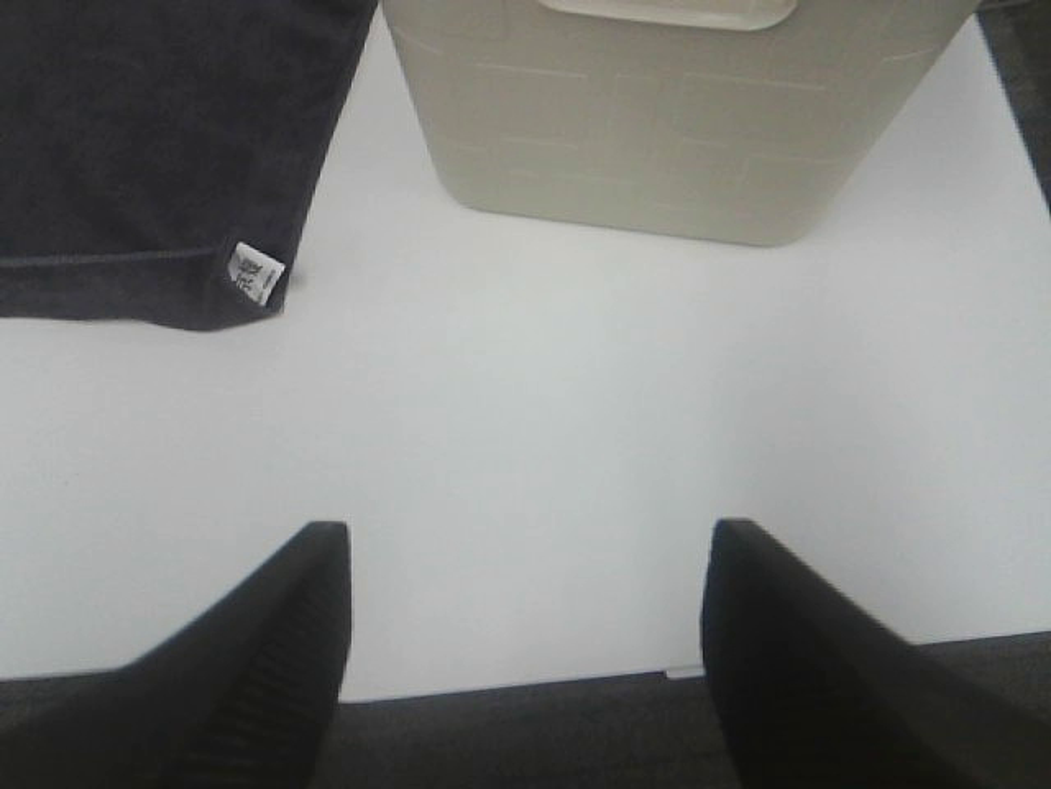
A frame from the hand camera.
Prompt: Looking through the camera, how would the beige basket at column 702, row 119 have to move, left/right, up/down and forward/back, to end up at the small white tag at column 257, row 272?
Response: Left by 21.3 cm, down by 5.4 cm, forward by 8.4 cm

Prompt: Would a 1.2 cm gap between the fingers be too small for the small white tag? Reply YES or NO.
Response: YES

